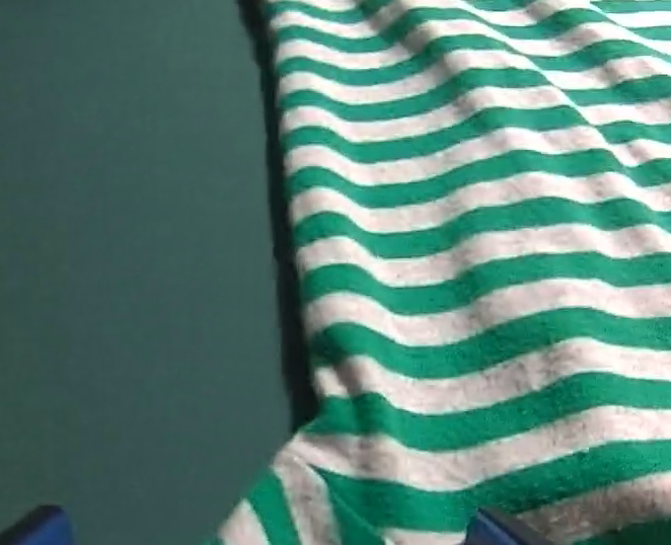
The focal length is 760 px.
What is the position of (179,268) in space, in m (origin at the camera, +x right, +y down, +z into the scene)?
(-0.047, -0.001, 0.225)

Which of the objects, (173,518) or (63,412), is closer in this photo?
(173,518)

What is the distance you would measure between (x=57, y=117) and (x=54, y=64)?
4.2 centimetres

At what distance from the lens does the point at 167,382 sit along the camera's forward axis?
20.0 cm

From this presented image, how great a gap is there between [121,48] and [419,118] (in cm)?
14.3

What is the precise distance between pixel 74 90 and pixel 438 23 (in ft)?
0.486

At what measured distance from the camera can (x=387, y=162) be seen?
23.1cm

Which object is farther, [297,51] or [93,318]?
[297,51]

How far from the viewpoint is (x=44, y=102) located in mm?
293

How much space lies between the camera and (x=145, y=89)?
0.285 meters

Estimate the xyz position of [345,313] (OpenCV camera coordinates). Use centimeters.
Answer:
(0.2, 1.0, 19.1)

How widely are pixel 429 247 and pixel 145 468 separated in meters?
0.096

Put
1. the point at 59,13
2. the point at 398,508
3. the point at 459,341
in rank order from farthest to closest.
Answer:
the point at 59,13
the point at 459,341
the point at 398,508

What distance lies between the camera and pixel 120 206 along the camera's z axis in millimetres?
246

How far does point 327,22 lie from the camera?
27.8 centimetres

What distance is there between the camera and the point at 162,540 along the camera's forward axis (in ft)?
0.564

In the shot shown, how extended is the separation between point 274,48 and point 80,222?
9.6 centimetres

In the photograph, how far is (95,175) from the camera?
0.846 feet

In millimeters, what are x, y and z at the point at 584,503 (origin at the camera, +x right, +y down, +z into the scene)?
(55, 49, 154)

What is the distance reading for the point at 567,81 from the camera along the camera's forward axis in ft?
0.798

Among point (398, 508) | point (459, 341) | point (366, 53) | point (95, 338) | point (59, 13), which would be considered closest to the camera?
point (398, 508)

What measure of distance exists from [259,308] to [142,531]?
7.0 centimetres
